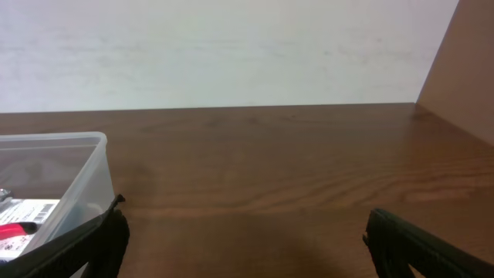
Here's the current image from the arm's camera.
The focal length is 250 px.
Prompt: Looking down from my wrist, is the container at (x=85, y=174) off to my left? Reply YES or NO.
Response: YES

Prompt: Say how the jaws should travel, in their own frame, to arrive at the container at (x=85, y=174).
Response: 15.3 cm left, 5.9 cm down, 12.9 cm forward

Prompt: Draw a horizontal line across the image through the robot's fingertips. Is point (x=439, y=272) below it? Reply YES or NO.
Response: YES

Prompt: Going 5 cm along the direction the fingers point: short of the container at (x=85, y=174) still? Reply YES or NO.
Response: YES

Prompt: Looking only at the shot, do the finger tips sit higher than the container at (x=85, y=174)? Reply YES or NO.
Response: NO

